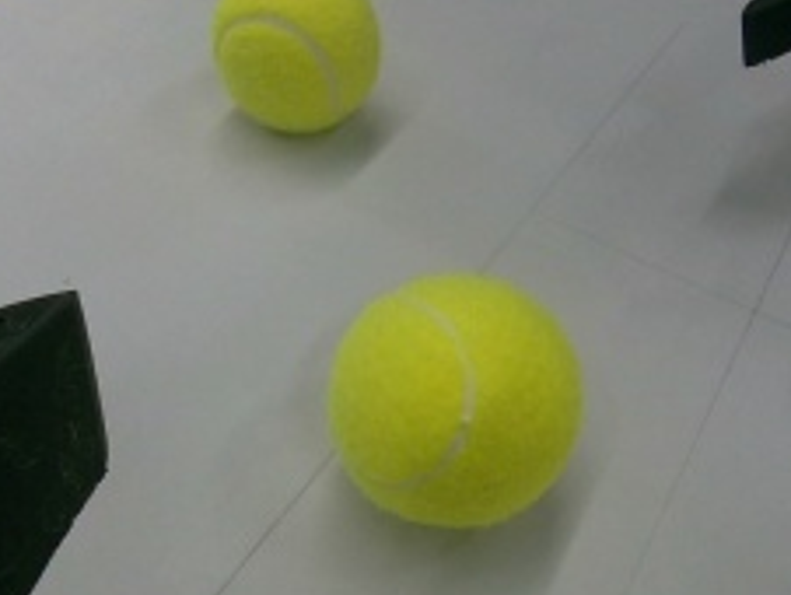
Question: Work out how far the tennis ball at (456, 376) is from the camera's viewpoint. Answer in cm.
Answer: Roughly 17 centimetres.

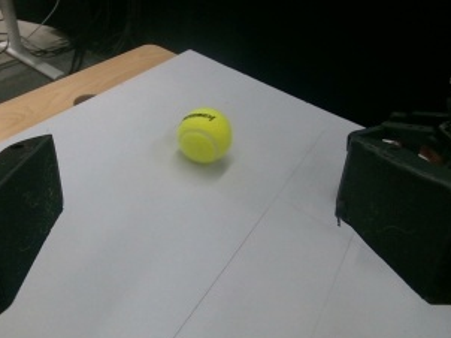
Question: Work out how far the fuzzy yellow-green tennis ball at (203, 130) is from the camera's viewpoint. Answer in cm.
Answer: Roughly 37 centimetres.

